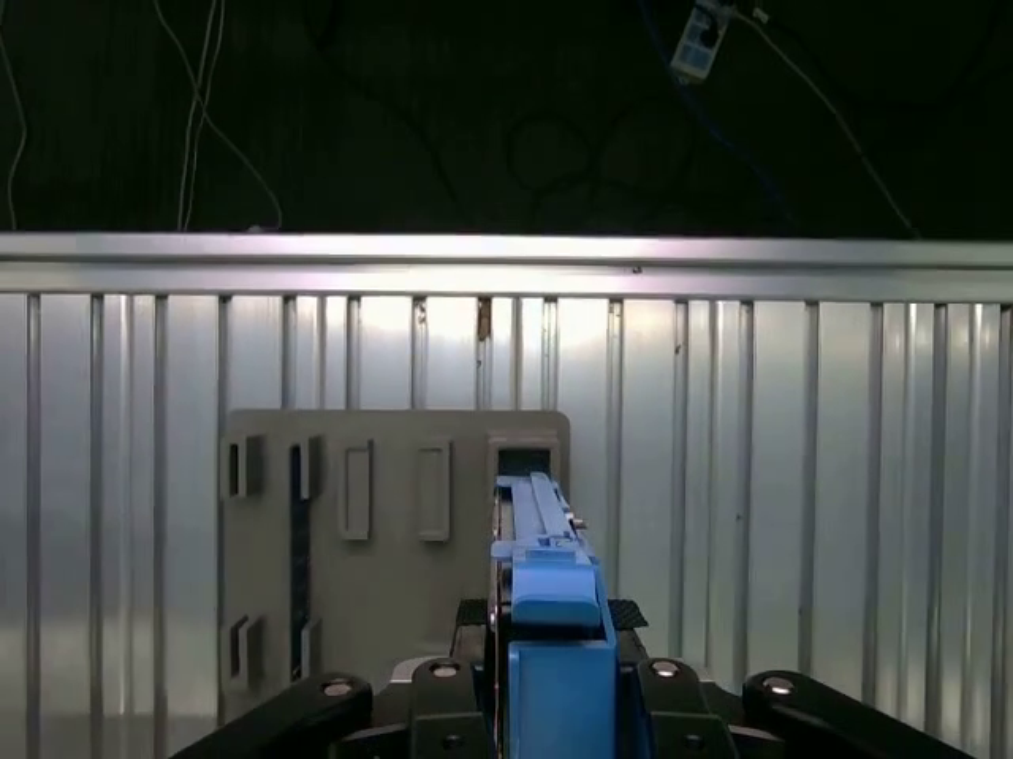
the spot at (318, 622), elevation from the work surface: 0.015 m
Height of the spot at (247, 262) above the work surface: 0.000 m
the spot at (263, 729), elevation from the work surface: 0.290 m
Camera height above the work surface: 0.384 m
